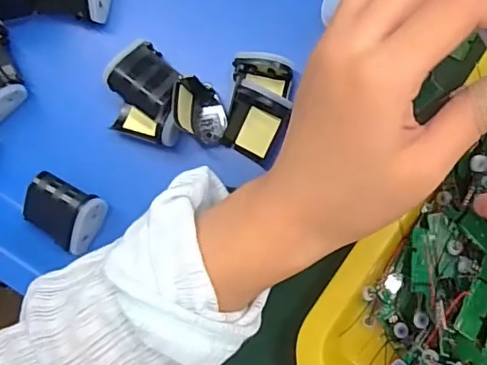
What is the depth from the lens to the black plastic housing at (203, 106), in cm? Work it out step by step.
Edge pixels: (200, 80), (200, 144)
Actual span across the line of sight ≈ 3.8 cm
Apparent span = 144 - 80 = 64 px
Focal length ≈ 520 px
Distance from the camera = focal length · actual span / apparent span = 520 · 3.8 / 64 = 30.9 cm
